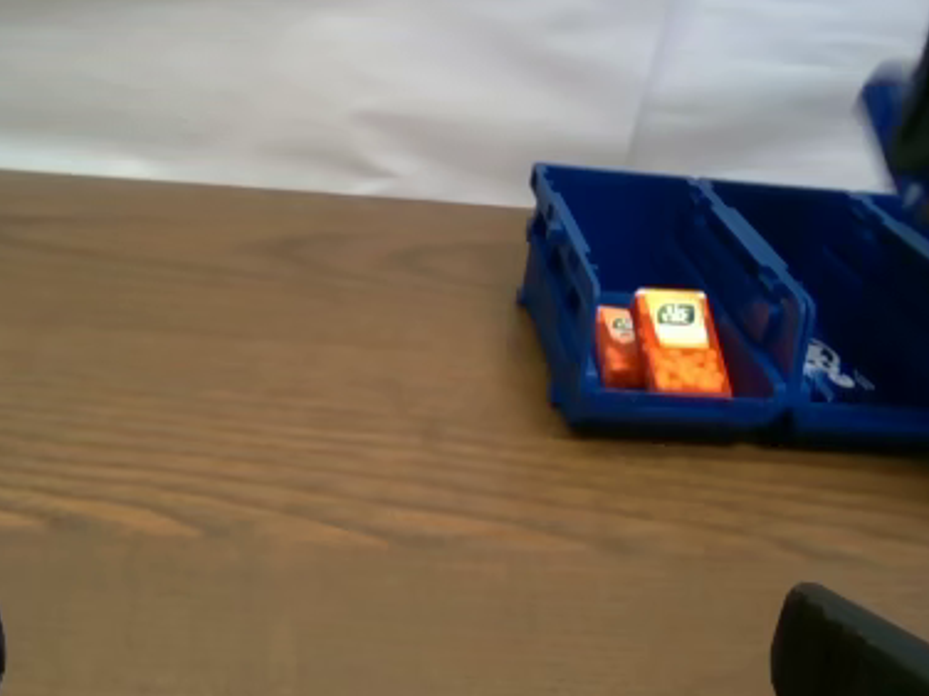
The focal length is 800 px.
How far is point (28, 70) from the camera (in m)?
0.555
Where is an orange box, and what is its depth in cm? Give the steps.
Location: (680, 349)
Endpoints: (644, 351), (714, 337)
Size in pixels = √((714 - 644)² + (351 - 337)²) = 71 px
Real size ≈ 3.5 cm
Depth = focal length · real size / size in pixels = 800 · 3.5 / 71 = 39.4 cm
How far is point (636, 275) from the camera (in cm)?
51.0
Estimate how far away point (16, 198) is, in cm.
55.3
